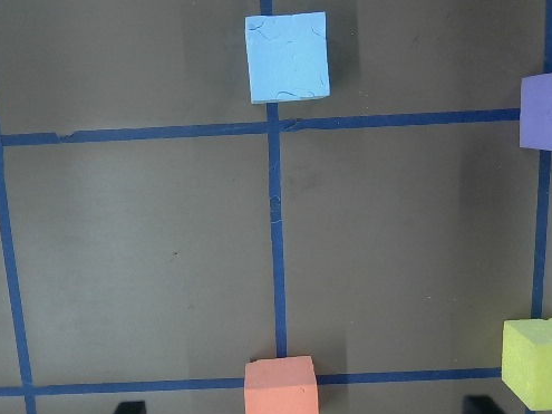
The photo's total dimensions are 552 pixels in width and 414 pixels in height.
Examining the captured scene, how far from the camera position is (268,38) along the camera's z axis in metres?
0.385

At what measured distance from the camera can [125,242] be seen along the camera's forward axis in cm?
46.6

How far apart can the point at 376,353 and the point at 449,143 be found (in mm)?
202

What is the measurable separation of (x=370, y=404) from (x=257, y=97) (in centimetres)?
30.6

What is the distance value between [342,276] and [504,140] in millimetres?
183

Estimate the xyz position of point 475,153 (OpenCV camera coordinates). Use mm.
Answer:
(173, -46, 457)

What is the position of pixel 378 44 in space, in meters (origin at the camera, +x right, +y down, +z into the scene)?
(0.086, -0.137, 0.443)

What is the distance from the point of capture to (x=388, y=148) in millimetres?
456

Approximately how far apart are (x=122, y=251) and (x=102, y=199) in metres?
0.050

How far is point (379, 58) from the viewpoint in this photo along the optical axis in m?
0.445

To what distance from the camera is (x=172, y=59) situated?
44.3cm

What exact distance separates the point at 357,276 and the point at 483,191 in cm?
13.3

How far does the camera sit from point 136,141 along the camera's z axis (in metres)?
0.452

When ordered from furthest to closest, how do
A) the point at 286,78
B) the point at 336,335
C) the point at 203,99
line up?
the point at 336,335
the point at 203,99
the point at 286,78

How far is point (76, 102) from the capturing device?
0.447 m

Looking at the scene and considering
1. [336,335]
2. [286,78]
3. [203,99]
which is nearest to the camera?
[286,78]

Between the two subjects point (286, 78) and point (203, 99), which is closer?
point (286, 78)

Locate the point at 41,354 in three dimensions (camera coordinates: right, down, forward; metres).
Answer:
(-0.221, 0.139, 0.481)

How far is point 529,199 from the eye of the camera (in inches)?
18.25

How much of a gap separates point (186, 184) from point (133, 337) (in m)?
0.153

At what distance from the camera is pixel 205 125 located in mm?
451

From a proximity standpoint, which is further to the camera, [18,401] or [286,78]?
[18,401]
